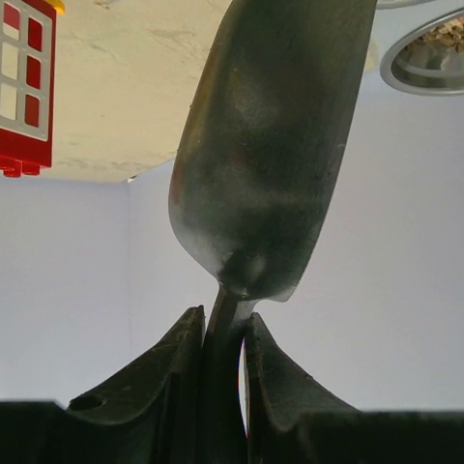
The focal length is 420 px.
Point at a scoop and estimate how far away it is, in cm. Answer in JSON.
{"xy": [266, 130], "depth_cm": 10.2}
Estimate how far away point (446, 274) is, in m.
0.38
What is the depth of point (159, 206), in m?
0.90
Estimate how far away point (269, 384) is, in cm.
7.5
